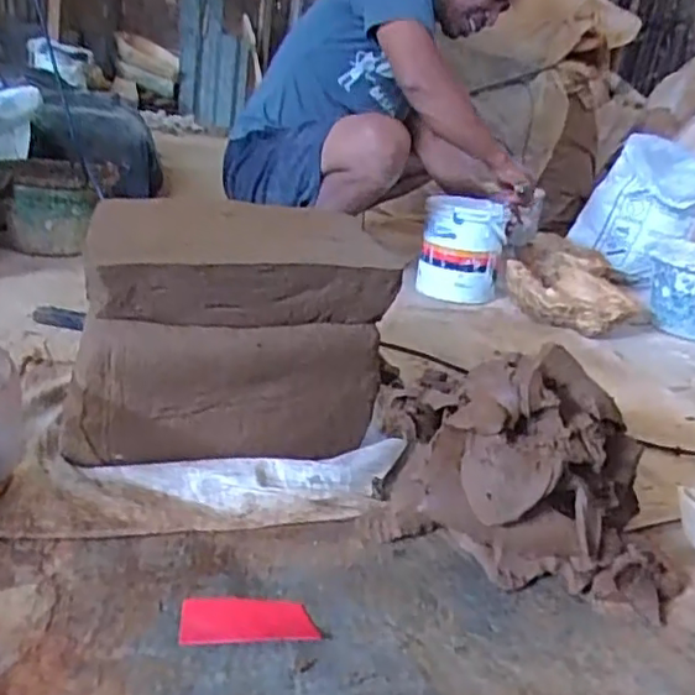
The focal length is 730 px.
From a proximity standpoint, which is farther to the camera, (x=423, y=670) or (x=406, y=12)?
(x=406, y=12)

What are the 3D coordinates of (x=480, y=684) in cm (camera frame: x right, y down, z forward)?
(10.5, 26.7, 58.0)

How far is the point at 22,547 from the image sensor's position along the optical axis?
2.132ft

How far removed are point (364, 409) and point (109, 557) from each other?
0.325 meters

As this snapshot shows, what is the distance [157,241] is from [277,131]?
0.816m

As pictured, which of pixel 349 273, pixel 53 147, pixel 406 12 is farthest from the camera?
pixel 53 147

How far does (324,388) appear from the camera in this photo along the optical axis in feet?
2.690

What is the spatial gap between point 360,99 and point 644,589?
119.6cm

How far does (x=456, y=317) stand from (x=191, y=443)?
2.468 ft

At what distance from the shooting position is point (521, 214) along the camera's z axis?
150.7 cm

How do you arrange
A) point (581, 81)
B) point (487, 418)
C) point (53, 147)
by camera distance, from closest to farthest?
point (487, 418) → point (53, 147) → point (581, 81)

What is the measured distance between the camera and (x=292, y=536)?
0.722m

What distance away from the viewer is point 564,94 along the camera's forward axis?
2305 mm

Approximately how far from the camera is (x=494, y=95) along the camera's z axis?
2168mm

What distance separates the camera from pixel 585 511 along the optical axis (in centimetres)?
64.2

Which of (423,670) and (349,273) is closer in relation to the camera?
(423,670)

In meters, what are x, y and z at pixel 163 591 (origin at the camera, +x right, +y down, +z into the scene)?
(-0.157, 0.209, 0.628)

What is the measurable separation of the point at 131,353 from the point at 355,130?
27.99 inches

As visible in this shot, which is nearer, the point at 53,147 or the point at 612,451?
the point at 612,451

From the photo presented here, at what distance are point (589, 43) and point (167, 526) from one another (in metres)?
1.992

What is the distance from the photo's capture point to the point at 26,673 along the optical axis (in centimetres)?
53.3

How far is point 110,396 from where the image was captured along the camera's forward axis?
29.16 inches

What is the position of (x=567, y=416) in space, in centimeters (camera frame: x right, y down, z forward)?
(21.4, 6.7, 71.4)
